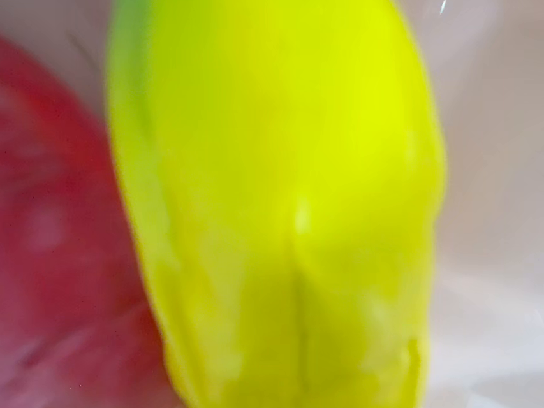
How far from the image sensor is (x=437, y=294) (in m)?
0.086

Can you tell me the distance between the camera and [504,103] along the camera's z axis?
0.212 feet

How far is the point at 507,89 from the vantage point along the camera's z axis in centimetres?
6.4

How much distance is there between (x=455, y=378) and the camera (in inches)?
3.73

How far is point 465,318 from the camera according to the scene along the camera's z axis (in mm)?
86

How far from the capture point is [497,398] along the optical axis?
0.295 ft

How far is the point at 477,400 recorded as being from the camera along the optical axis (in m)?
0.093

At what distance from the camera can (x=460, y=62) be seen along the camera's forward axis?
0.212 ft

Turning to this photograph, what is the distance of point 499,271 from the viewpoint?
75 millimetres
